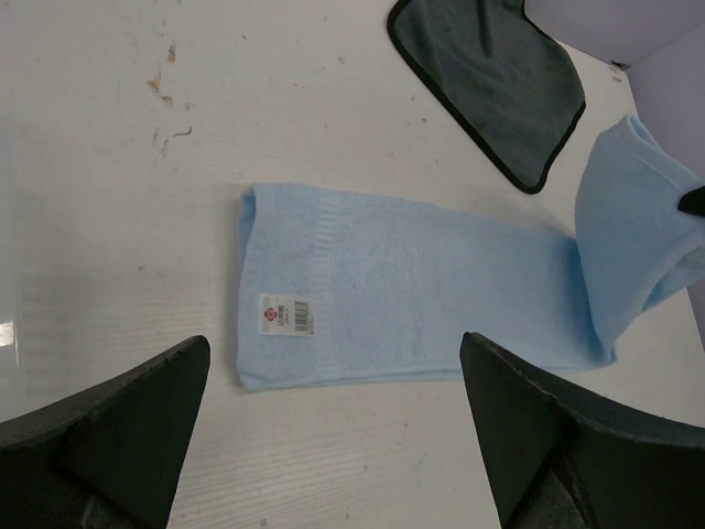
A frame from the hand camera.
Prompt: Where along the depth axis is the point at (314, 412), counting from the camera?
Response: Estimated at 0.32 meters.

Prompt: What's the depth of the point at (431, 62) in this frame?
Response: Maybe 0.49 meters.

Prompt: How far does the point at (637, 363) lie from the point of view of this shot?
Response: Depth: 0.58 meters.

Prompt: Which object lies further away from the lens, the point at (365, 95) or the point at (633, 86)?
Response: The point at (633, 86).

